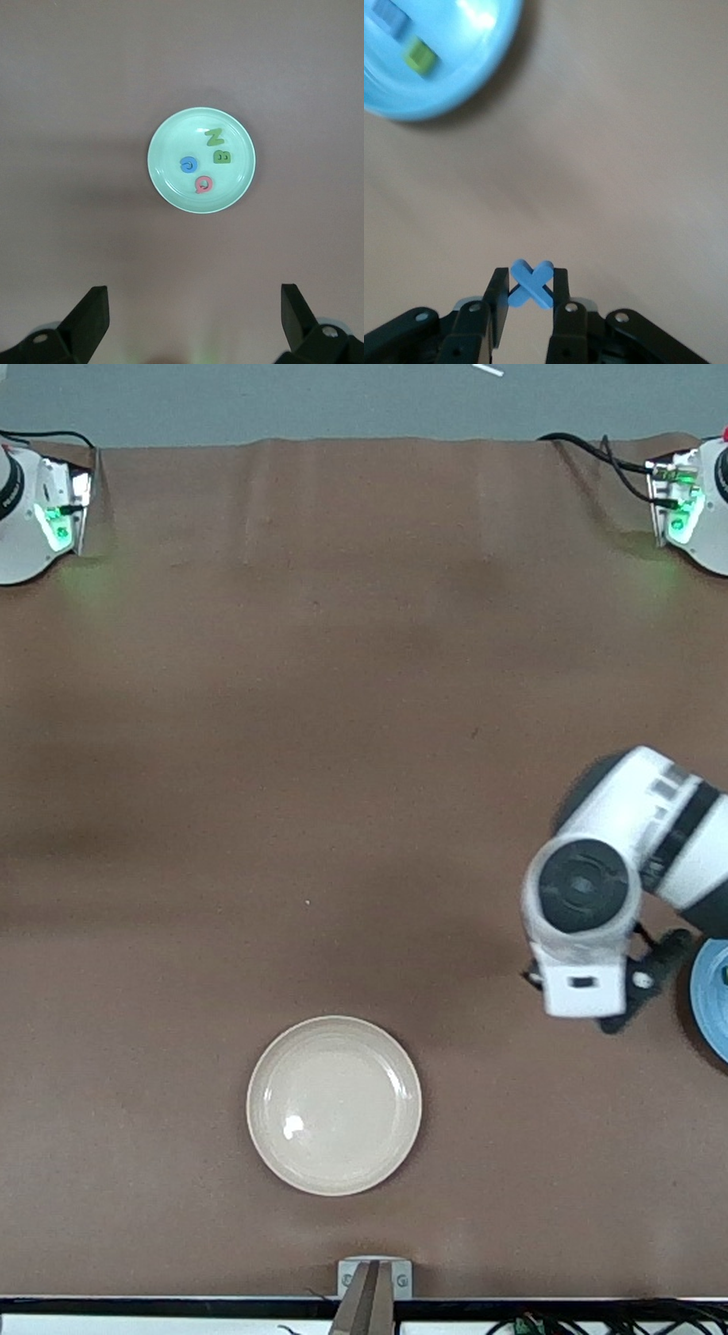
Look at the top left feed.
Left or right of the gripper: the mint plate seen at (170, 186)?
left
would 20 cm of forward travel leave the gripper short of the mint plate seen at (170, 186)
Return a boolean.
true
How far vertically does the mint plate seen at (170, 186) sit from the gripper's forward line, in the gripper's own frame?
0.7 cm up
